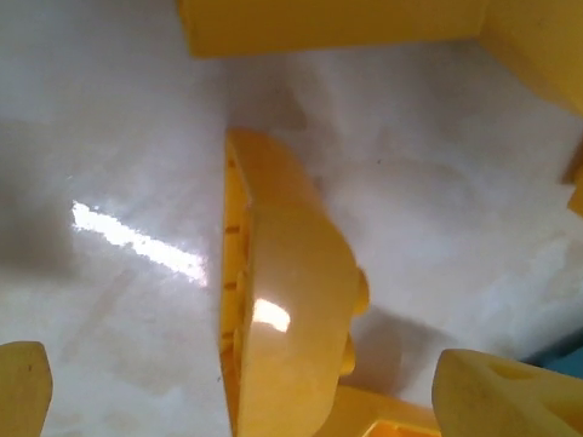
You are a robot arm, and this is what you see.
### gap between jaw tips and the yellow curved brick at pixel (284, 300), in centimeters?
2.4cm.

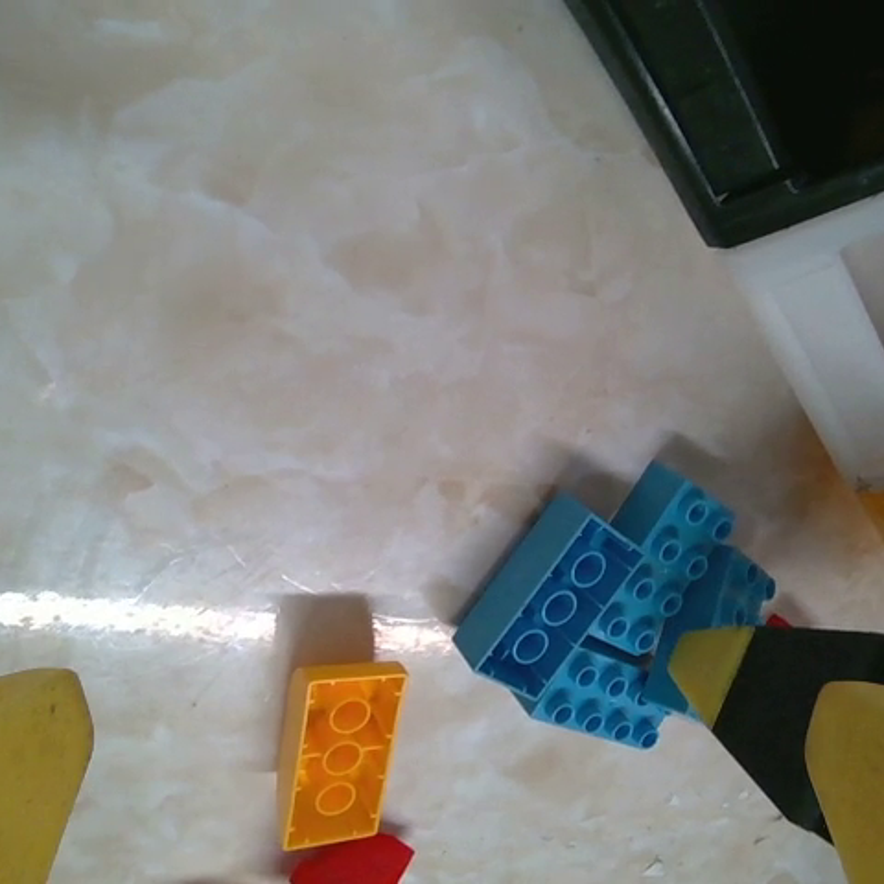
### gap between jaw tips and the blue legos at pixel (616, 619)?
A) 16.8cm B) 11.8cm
A)

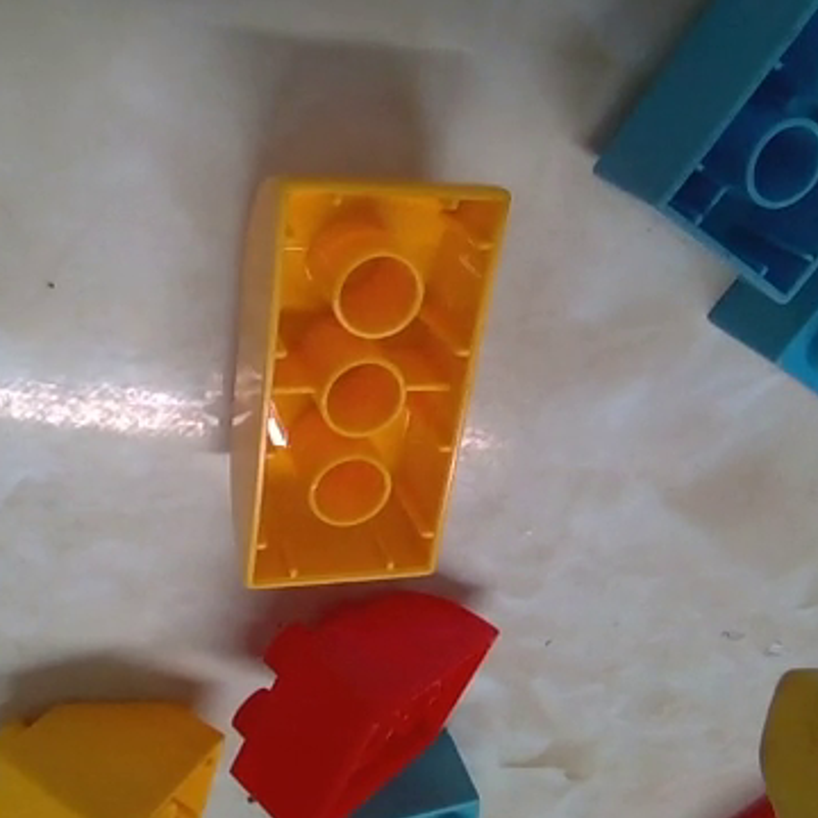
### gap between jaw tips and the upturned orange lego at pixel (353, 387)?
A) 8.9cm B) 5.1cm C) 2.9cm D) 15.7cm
B)

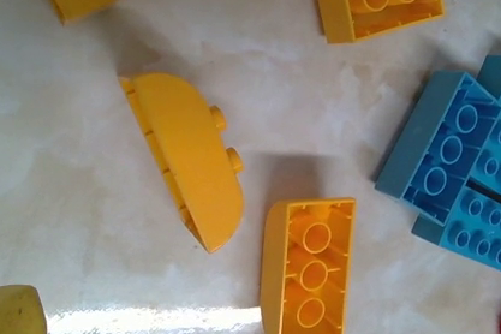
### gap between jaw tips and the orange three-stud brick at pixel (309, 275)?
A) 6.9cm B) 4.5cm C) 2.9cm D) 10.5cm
D)

